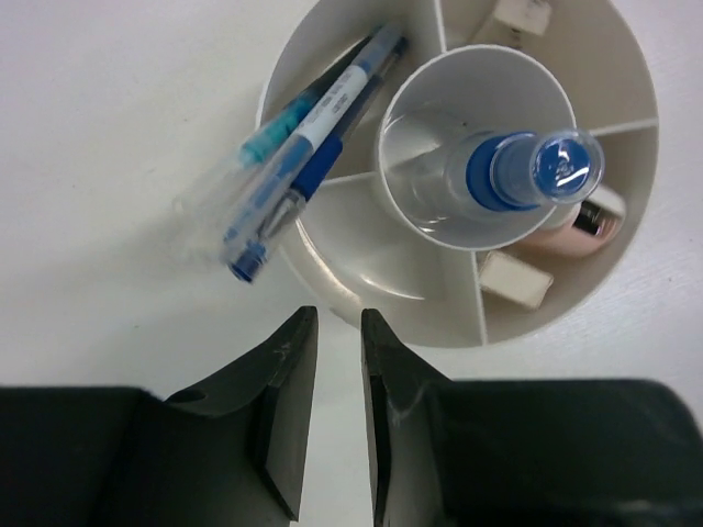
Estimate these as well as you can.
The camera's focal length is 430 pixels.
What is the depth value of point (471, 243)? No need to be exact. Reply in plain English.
That's 142 mm.

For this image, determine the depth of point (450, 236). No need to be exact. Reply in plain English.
It's about 146 mm away.

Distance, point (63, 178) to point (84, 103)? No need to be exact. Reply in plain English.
Straight line: 45 mm.

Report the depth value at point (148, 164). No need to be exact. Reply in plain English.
About 246 mm from the camera.

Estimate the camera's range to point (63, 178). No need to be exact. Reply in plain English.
247 mm, roughly.

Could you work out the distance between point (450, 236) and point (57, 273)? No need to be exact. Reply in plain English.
240 mm

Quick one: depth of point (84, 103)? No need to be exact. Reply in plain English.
It's roughly 240 mm from the lens.

